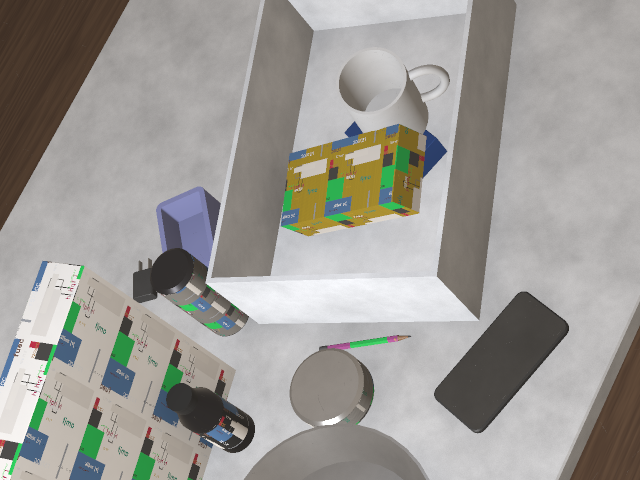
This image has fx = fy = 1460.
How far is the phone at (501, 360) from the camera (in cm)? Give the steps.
Real span: about 14.2 cm
Opposite edges: (455, 415), (547, 307)
Apparent span = sqrt((547 - 455)^2 + (415 - 307)^2) = 142 px
Distance from the camera = focal length * real span / apparent span = 1460 * 14.2 / 142 = 146.0 cm
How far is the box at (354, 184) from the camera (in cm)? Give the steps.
Real span: about 9.5 cm
Opposite edges: (345, 138), (362, 224)
Apparent span = sqrt((362 - 345)^2 + (224 - 138)^2) = 88 px
Distance from the camera = focal length * real span / apparent span = 1460 * 9.5 / 88 = 157.6 cm
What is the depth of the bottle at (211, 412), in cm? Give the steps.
Real span: about 4.4 cm
Opposite edges: (199, 434), (221, 397)
Apparent span = sqrt((221 - 199)^2 + (434 - 397)^2) = 43 px
Distance from the camera = focal length * real span / apparent span = 1460 * 4.4 / 43 = 149.4 cm
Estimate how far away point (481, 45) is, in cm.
153.5
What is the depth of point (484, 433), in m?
1.45
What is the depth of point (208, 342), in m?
1.64
